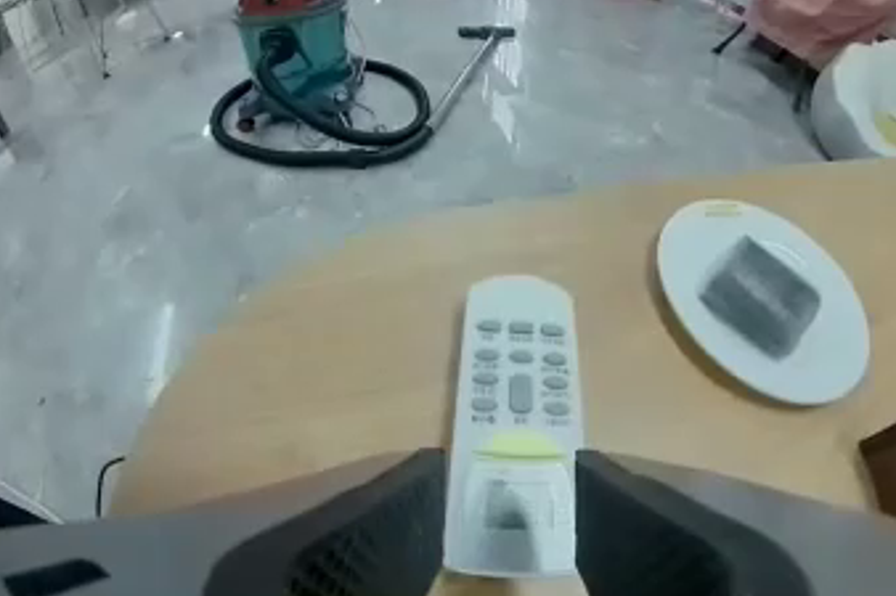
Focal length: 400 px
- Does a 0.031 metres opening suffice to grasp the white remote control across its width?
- no
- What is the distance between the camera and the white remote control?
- ~0.169 metres
